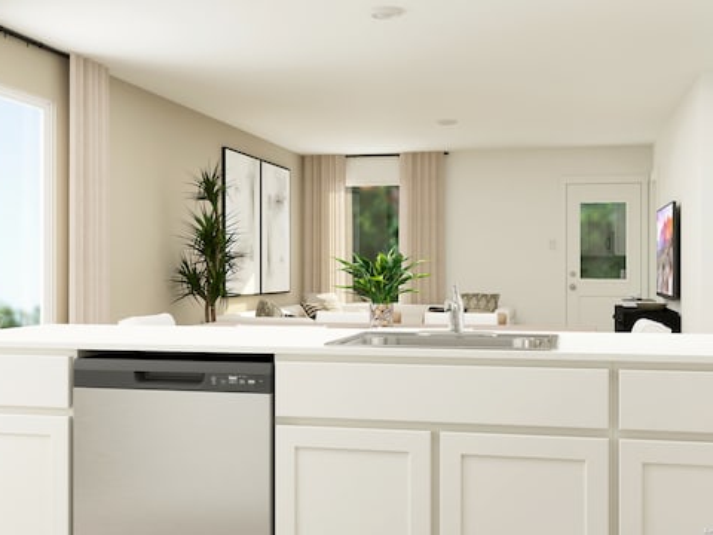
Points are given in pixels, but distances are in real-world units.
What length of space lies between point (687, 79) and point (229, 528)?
513 centimetres

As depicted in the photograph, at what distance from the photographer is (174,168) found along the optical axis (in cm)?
693

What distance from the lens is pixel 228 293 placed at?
7766 mm

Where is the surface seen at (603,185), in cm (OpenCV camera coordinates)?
(288, -96, 981)

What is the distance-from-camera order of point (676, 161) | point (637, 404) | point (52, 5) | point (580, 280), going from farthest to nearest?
point (580, 280), point (676, 161), point (52, 5), point (637, 404)

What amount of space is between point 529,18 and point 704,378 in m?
2.87

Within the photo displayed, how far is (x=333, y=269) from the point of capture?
10.4 m

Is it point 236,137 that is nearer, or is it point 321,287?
point 236,137

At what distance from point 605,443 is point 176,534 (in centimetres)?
128

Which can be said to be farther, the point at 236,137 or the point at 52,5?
the point at 236,137

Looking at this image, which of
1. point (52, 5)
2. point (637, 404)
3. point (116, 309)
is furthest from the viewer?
point (116, 309)

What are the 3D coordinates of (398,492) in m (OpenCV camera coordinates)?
(0.12, 0.64, 2.38)

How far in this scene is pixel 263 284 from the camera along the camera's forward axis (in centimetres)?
897

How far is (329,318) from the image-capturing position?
565 centimetres

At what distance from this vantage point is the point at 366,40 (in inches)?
197

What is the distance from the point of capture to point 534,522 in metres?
2.31

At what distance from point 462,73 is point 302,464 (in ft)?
13.3

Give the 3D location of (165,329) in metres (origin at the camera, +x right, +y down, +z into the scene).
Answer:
(-0.68, 0.22, 2.99)

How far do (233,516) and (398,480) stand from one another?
51 cm

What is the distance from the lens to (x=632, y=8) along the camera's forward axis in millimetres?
4428

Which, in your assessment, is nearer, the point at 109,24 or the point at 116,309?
the point at 109,24

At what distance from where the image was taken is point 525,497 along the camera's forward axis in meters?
2.32

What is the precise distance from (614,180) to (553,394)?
26.2 ft
